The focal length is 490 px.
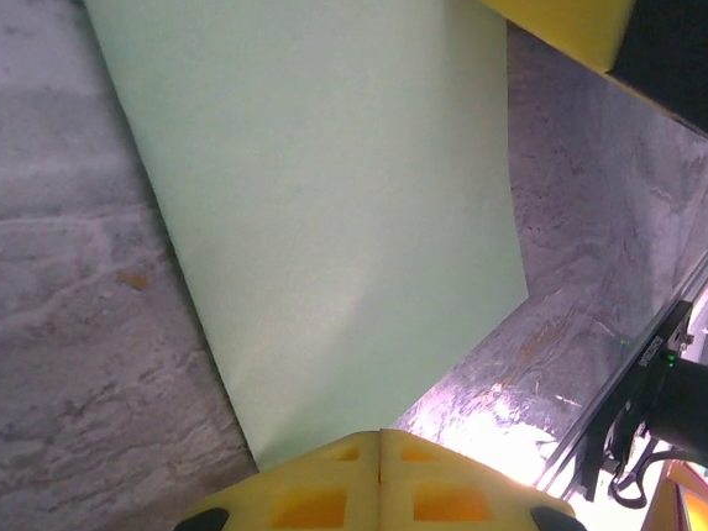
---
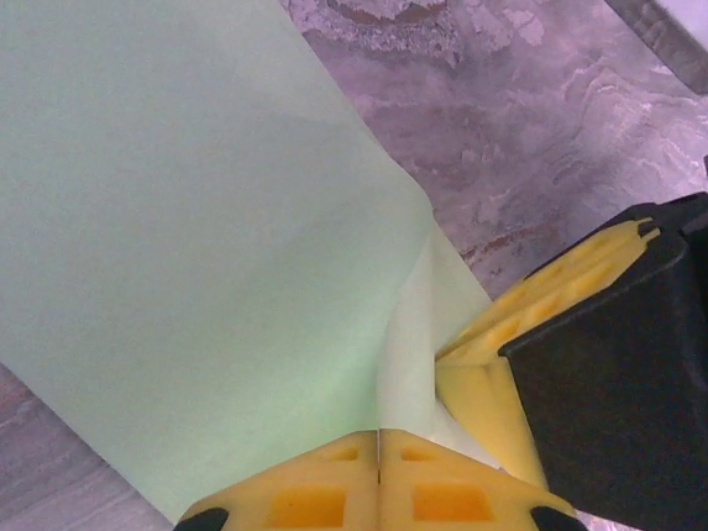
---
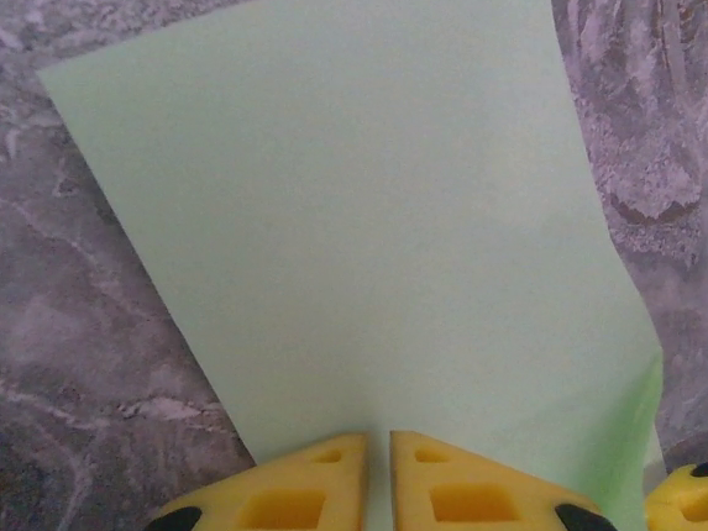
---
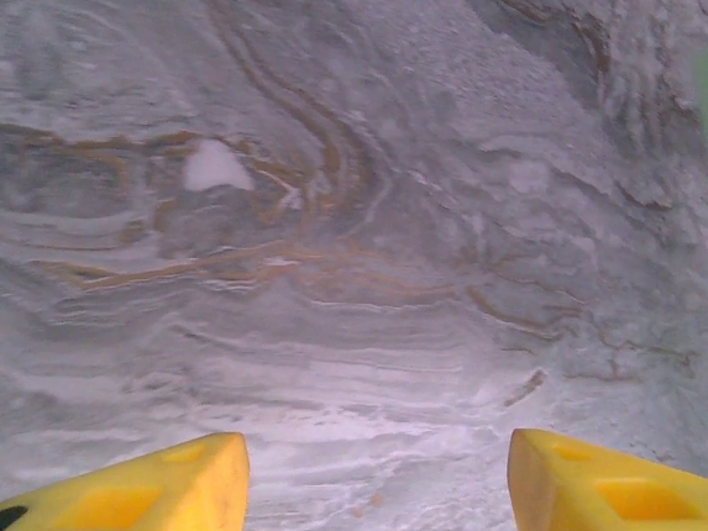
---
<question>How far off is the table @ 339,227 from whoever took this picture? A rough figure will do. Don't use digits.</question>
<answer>Eighteen centimetres.</answer>
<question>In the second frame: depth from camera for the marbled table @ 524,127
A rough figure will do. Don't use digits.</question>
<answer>Sixteen centimetres.</answer>
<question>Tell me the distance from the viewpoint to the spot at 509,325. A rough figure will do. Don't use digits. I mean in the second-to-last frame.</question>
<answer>Eleven centimetres.</answer>
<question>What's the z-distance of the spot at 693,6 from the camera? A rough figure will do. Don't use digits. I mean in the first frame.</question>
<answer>Eight centimetres.</answer>
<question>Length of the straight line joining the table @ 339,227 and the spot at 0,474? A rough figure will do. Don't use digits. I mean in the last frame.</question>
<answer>Twelve centimetres.</answer>
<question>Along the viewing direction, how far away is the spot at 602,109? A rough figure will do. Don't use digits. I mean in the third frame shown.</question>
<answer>Twelve centimetres.</answer>
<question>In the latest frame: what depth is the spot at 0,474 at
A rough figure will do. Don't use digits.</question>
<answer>Thirteen centimetres.</answer>
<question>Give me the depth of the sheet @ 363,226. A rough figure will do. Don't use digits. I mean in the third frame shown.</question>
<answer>Nine centimetres.</answer>
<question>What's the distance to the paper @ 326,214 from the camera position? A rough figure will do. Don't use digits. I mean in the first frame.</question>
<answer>Nine centimetres.</answer>
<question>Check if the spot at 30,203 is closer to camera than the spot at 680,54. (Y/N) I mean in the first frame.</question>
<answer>Y.</answer>
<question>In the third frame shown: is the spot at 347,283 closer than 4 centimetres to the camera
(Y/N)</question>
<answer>N.</answer>
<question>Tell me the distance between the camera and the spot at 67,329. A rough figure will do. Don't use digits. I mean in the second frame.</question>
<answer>Ten centimetres.</answer>
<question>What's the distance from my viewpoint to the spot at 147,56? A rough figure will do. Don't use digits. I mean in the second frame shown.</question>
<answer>Eleven centimetres.</answer>
